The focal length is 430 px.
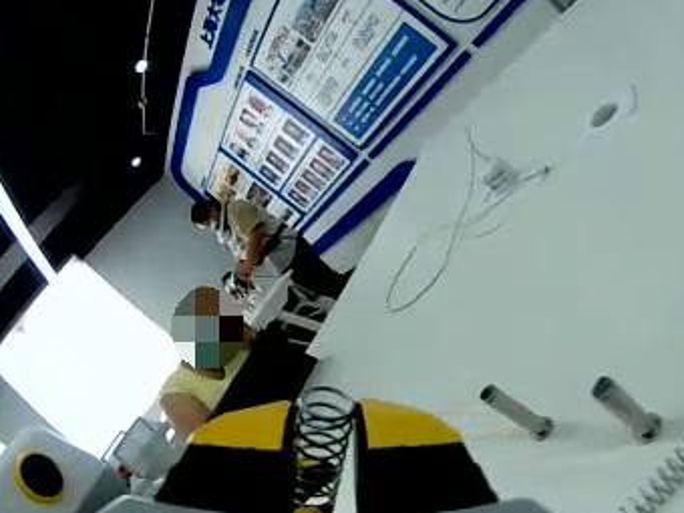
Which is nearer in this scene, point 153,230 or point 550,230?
point 550,230

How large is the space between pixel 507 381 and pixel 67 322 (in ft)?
15.681

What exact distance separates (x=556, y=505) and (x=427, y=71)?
251.3cm

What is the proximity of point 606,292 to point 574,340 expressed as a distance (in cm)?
4.2

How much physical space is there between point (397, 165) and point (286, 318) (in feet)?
4.727

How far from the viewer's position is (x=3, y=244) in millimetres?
3024

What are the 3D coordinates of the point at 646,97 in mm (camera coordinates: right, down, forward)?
(317, -151, 330)

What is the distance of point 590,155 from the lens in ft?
1.263

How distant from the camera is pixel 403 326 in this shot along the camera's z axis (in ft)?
1.826

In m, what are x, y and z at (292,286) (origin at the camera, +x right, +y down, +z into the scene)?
(-0.295, 0.184, 2.536)

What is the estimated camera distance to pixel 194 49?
3.019 meters

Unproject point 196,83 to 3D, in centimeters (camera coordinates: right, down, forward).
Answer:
(-128.6, -149.9, 333.5)

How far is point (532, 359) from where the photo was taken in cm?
29.6

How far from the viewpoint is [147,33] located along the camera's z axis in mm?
2965

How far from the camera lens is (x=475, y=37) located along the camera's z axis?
6.582 ft

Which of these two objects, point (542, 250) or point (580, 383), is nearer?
point (580, 383)

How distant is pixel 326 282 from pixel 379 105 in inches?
48.33

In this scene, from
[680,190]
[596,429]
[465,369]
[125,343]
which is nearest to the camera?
[596,429]

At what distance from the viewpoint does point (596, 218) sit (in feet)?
1.057

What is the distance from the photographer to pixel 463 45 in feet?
6.825

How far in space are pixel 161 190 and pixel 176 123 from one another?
3.900 feet

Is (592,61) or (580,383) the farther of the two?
(592,61)

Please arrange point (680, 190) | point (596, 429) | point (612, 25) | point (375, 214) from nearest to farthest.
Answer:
point (596, 429), point (680, 190), point (612, 25), point (375, 214)
